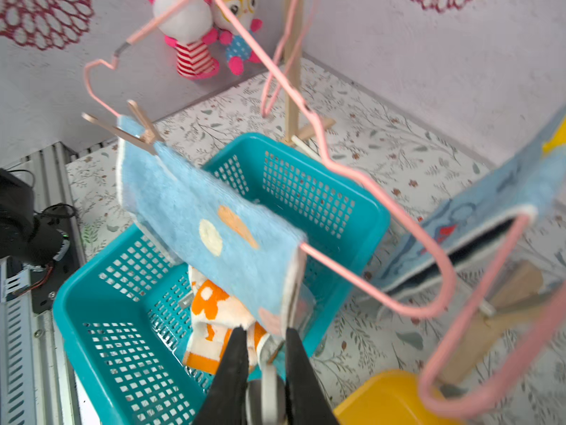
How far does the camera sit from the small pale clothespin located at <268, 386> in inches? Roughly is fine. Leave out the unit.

3

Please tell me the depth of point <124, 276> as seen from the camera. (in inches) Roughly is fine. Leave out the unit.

12

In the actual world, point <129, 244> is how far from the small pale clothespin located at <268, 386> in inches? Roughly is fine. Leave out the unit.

12

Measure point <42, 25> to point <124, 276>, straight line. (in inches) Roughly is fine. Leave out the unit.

20

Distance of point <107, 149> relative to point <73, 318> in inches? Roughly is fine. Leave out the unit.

17

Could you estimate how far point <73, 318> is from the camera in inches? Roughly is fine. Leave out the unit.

10

